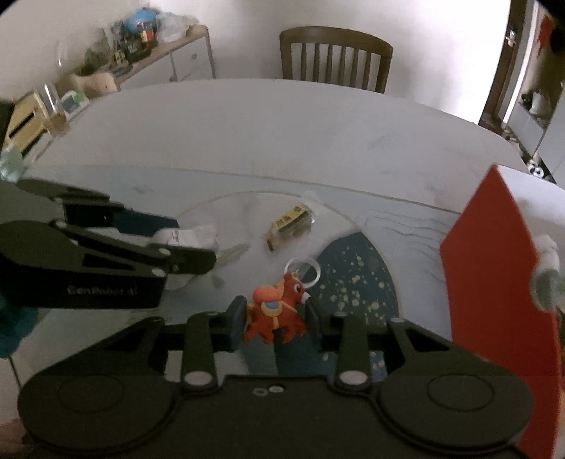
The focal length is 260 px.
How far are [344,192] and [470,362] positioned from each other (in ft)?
0.769

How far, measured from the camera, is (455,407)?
0.122 feet

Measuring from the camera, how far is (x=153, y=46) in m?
0.792

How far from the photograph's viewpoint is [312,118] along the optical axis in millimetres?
360

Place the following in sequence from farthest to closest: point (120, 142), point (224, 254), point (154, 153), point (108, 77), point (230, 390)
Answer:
point (108, 77), point (120, 142), point (154, 153), point (224, 254), point (230, 390)

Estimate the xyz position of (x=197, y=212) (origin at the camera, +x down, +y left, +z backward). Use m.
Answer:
(-0.031, 0.083, -0.263)

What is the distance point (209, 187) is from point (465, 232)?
0.259m

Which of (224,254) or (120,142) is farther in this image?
(120,142)

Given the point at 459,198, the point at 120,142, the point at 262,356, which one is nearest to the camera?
the point at 262,356

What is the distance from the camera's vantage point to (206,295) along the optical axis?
0.210 meters

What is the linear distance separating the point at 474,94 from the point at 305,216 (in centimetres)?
118.6

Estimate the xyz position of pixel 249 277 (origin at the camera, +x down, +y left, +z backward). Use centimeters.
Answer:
(3.0, 2.4, -21.8)

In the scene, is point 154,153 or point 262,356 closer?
point 262,356

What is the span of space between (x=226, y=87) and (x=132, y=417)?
0.537 metres

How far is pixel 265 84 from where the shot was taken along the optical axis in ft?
1.456

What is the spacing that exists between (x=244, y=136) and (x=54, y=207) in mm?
270

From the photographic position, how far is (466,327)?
15.7cm

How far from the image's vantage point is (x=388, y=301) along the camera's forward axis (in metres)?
0.199

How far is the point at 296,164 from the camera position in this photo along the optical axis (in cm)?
29.8

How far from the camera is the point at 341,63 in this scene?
2.876 ft

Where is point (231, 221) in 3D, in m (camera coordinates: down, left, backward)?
(-0.020, 0.045, -0.253)

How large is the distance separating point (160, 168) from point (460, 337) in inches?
14.82
